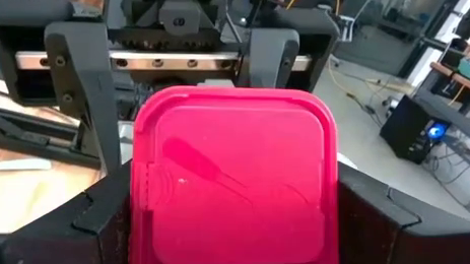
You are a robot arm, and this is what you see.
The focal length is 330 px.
range to the red lid located at x=236, y=228 from gripper tips: 3.8 cm
